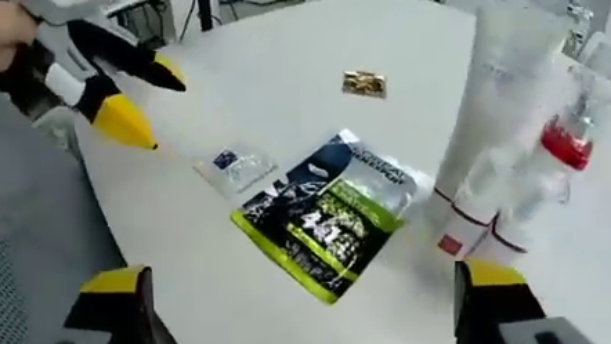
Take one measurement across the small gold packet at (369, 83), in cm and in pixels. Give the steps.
True size ≈ 6.3 cm
Edge pixels: (344, 80), (385, 86)
Size in the image = √((385 - 344)² + (86 - 80)²) = 41 px
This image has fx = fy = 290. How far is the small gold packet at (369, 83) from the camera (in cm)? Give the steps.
Depth = focal length × true size / size in the image = 290 × 6.3 / 41 = 44.6 cm
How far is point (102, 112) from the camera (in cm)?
15.3
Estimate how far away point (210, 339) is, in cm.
15.8
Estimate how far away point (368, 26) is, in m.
0.651
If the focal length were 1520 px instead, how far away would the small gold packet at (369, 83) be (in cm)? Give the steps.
Depth = focal length × true size / size in the image = 1520 × 6.3 / 41 = 233.6 cm
